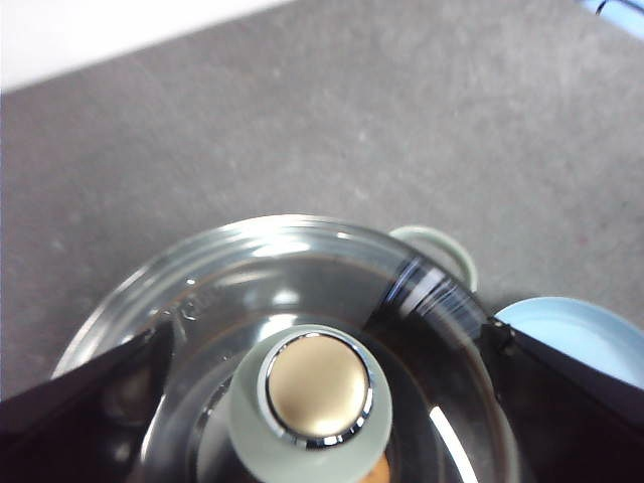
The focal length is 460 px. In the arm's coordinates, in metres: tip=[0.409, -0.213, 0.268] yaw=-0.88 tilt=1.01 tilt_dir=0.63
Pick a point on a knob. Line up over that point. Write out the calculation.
Knob: at (314, 386)
Going straight down, the gripper lands at: (317, 398)
Offset right in the image ≈ 0.000 m
Offset up in the image ≈ 0.004 m
Image right, in the arm's axes = (cos(yaw), sin(yaw)) = (cos(-0.88), sin(-0.88)) = (0.637, -0.771)
Image up, in the arm's axes = (-sin(yaw), cos(yaw)) = (0.771, 0.637)
Move = offset right * image right + offset up * image up = 0.000 * (0.637, -0.771) + 0.004 * (0.771, 0.637) = (0.003, 0.003) m
Target = tip + move = (0.409, -0.213) + (0.003, 0.003) = (0.412, -0.210) m
Distance to move = sqrt(0.003^2 + 0.003^2) = 0.004 m
Lined up before moving (within 0.02 m)? 0.004 < 0.02, so yes
